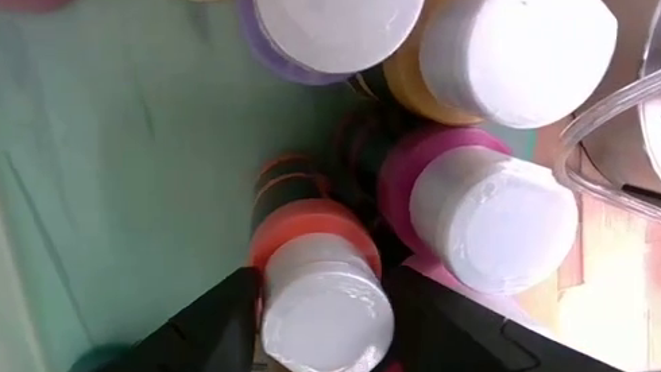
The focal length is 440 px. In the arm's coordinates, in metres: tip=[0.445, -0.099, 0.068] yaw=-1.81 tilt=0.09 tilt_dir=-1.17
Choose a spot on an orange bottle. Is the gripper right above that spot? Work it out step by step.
Orange bottle: at (313, 228)
Where the gripper would land: (332, 288)
Gap right in the picture: about -0.005 m
Gap up in the picture: about 0.016 m
Picture right, in the arm's axes = (cos(yaw), sin(yaw)) = (cos(-1.81), sin(-1.81)) = (-0.237, -0.972)
Picture up, in the arm's axes = (-sin(yaw), cos(yaw)) = (0.972, -0.237)
Move = gap right * picture right + gap up * picture up = -0.005 * (-0.237, -0.972) + 0.016 * (0.972, -0.237) = (0.017, 0.001) m
Goal = tip + move = (0.445, -0.099) + (0.017, 0.001) = (0.462, -0.098) m
Distance to move = sqrt(0.017^2 + 0.001^2) = 0.017 m
Lined up (within 0.02 m)? 0.017 < 0.02, so yes
